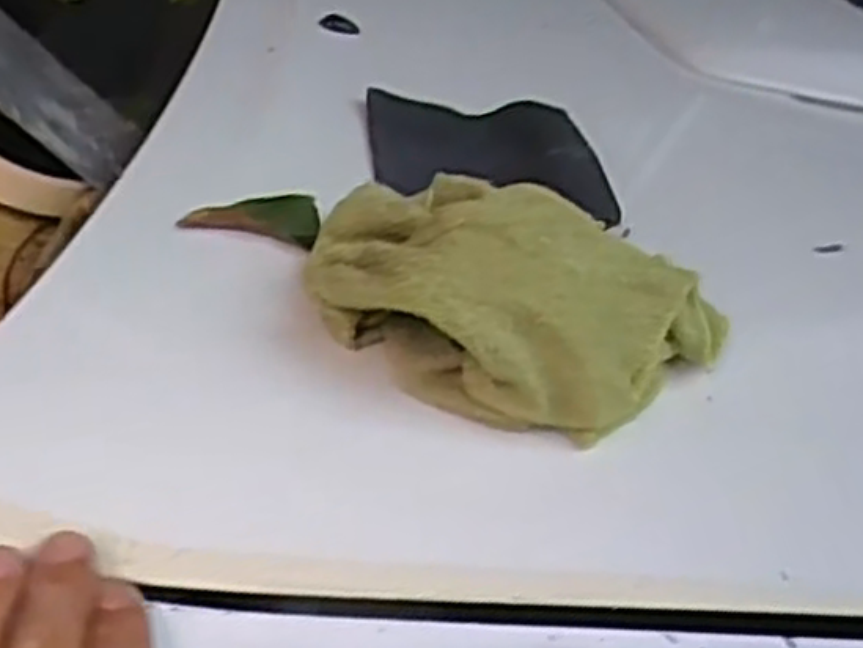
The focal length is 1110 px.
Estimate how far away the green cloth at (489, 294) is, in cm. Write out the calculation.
Endpoints: (334, 208), (658, 393)
Actual size ≈ 13.8 cm
Apparent size = √((658 - 334)² + (393 - 208)²) = 373 px
Depth = focal length × actual size / apparent size = 1110 × 13.8 / 373 = 41.1 cm
